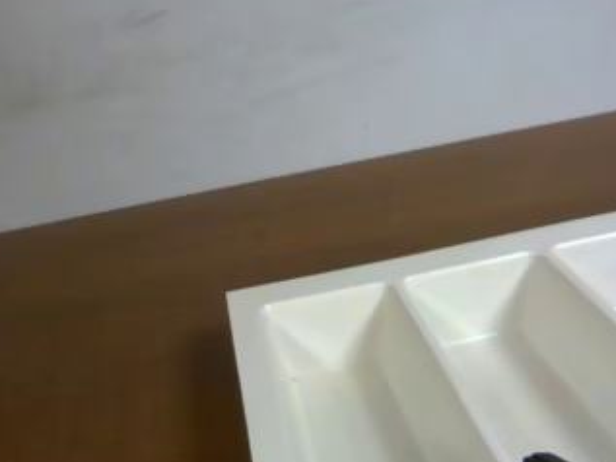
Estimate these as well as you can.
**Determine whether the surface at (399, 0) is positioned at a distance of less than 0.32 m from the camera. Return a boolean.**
false

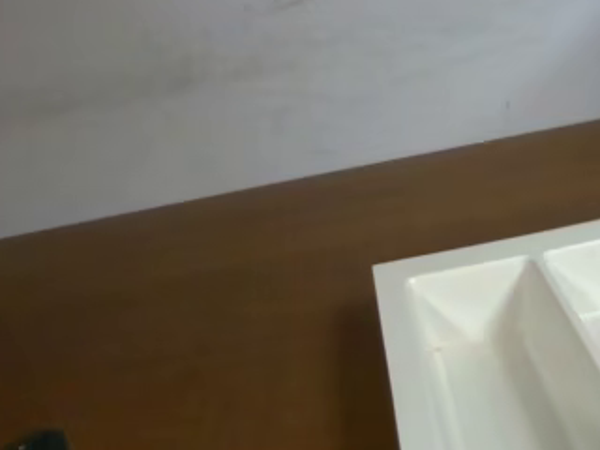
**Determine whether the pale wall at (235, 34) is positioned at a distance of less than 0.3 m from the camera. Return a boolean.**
false

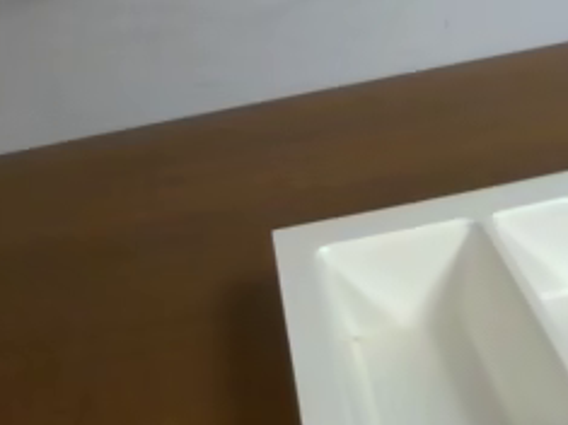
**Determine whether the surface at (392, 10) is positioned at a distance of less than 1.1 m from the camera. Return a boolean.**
true

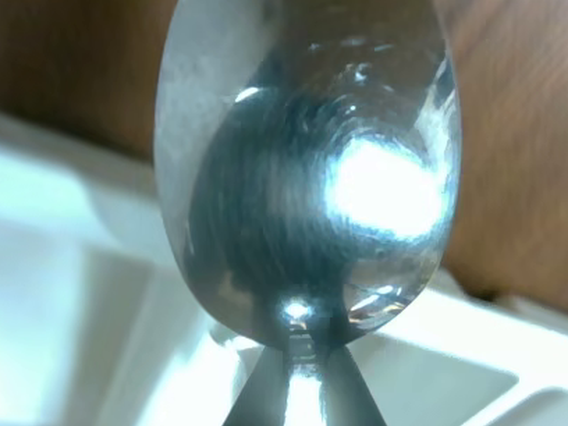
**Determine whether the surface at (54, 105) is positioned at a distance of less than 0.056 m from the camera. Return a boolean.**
false

